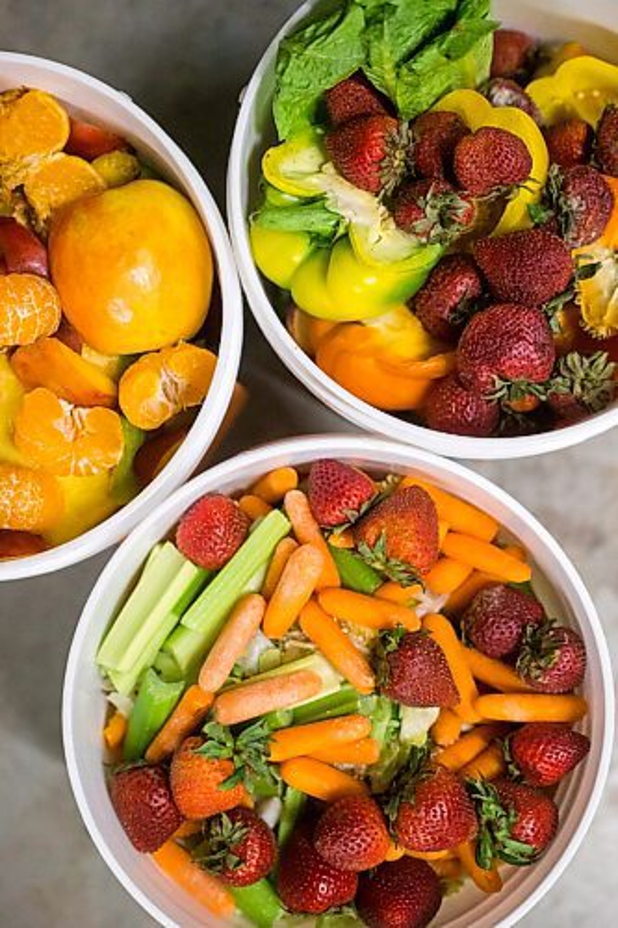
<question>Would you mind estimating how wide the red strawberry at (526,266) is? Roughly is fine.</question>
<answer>Roughly 4 cm</answer>
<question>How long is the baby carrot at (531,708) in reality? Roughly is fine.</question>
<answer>Roughly 6 cm</answer>
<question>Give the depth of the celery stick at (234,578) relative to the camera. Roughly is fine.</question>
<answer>Roughly 104 cm</answer>
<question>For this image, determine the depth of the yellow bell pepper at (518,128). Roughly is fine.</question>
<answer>Roughly 99 cm</answer>
